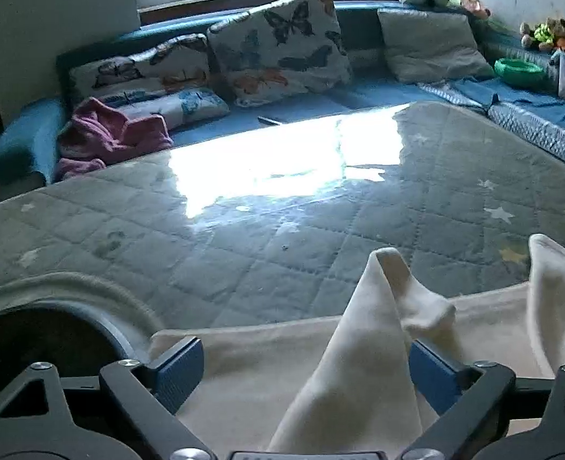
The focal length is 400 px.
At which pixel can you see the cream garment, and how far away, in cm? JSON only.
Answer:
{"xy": [358, 352], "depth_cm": 18.5}

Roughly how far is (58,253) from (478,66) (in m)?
2.023

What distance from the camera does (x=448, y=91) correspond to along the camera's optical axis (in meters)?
1.610

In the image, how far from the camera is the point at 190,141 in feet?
4.265

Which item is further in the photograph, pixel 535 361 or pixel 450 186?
pixel 450 186

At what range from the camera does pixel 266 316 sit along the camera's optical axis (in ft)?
0.788

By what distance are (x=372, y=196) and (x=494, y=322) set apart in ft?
0.545

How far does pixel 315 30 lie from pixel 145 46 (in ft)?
2.442

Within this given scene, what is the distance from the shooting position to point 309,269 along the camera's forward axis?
0.277m

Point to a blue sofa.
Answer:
(412, 94)

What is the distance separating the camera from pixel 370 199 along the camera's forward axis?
1.131 ft

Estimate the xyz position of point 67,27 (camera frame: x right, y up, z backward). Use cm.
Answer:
(-95.4, 89.5, -141.6)

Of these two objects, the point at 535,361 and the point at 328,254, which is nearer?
the point at 535,361

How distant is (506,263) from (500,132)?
28.2 centimetres

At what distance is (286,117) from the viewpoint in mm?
1411

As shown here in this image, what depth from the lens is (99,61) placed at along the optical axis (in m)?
1.420

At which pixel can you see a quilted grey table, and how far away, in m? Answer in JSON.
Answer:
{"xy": [305, 212], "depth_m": 0.335}

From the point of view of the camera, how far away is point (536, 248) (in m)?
0.247

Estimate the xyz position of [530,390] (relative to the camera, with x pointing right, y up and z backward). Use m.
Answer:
(0.058, -0.037, -0.075)

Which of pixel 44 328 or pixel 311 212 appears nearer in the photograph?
pixel 44 328
